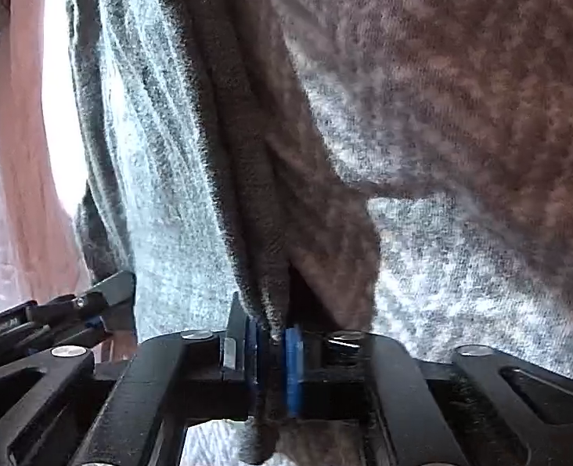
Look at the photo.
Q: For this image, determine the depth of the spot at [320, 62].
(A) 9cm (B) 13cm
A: (B) 13cm
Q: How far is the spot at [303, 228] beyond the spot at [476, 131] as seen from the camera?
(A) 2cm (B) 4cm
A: (B) 4cm
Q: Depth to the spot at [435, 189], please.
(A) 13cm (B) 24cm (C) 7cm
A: (A) 13cm
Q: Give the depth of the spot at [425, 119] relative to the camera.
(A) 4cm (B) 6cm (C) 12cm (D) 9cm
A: (C) 12cm
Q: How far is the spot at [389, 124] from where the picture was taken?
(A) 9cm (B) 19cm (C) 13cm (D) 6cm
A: (C) 13cm
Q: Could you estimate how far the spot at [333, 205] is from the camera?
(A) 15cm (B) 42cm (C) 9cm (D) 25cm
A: (A) 15cm
